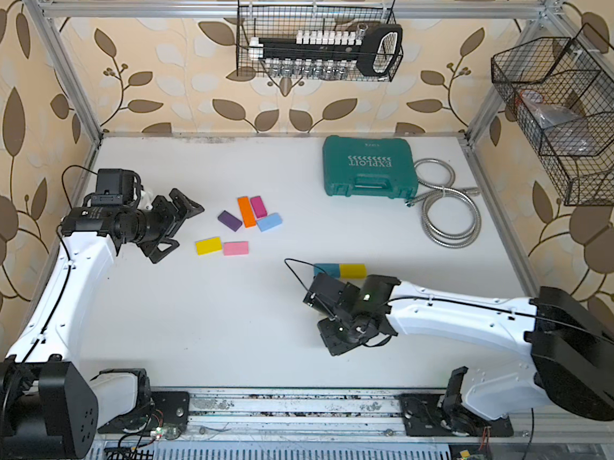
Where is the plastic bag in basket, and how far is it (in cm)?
(567, 128), 70.6 cm
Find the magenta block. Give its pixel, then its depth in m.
(260, 210), 1.048 m
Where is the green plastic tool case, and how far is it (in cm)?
(352, 165), 108.6 cm
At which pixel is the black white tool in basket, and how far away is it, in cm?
(311, 54), 86.0 cm
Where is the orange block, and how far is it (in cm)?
(244, 202), 106.6 cm
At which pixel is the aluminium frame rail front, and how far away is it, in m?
(248, 415), 0.756 m
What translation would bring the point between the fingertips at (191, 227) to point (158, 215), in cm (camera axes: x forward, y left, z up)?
-9.1, 4.5, 3.4
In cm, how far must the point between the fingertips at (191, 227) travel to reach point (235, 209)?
25.9
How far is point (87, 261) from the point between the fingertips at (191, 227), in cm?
31.1
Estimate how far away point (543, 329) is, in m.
0.48
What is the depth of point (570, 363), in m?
0.42
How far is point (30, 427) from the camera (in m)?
0.41
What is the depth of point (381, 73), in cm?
91.0
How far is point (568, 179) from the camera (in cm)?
64.0
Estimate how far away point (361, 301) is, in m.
0.59
